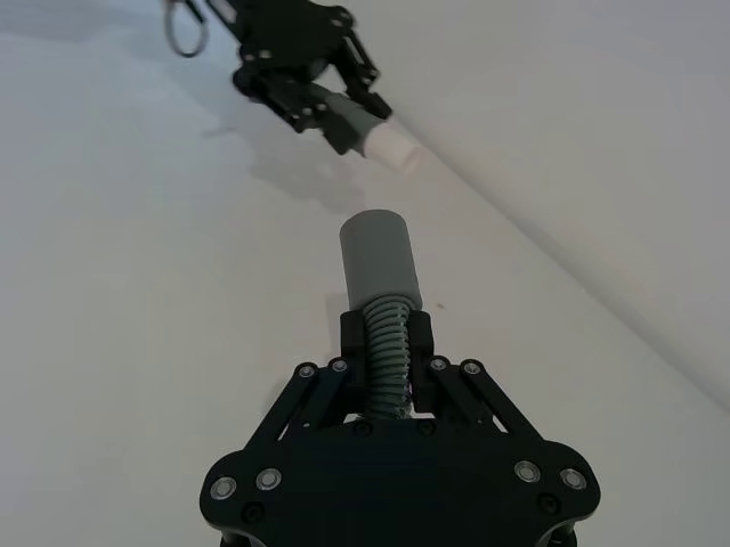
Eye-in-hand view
1. If I drew a straight line from the spot at <621, 374> to the white table at pixel <137, 296>, how long would it be (mm)?
Somewhere around 315 mm.
2. Give me the depth of the spot at <621, 374>. Measure in mm.
306 mm, roughly.
3. Checking: how far is the spot at <431, 464> from my camera right now (mm)?
Approximately 108 mm.
